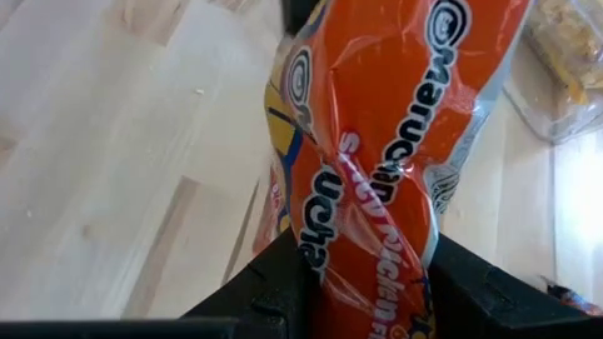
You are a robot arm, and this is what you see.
Measured from the camera, the farther of the point at [599, 78] and the point at [133, 123] is the point at [599, 78].
Judging by eye, the point at [113, 234] is 23.0 cm from the camera.
Measured in 3D, the distance from the point at [235, 121] to the point at [149, 31] is 8.4 cm.
The camera is separated from the point at [197, 194] by 24.8 cm.
The point at [463, 243] and the point at [197, 194] sit about 18.2 cm from each other.
The depth of the point at [235, 121] is 27.0 cm.
The range from the camera to the point at [149, 31] is 27.7 cm.
